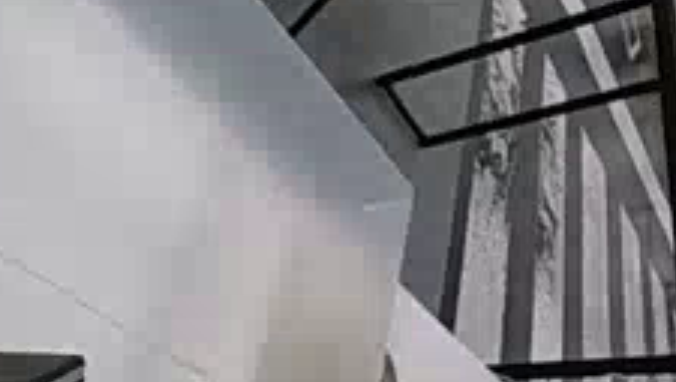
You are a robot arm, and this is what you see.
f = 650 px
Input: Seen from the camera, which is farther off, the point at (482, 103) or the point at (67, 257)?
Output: the point at (482, 103)
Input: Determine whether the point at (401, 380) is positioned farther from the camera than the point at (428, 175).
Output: no
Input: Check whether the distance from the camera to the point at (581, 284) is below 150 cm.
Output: no
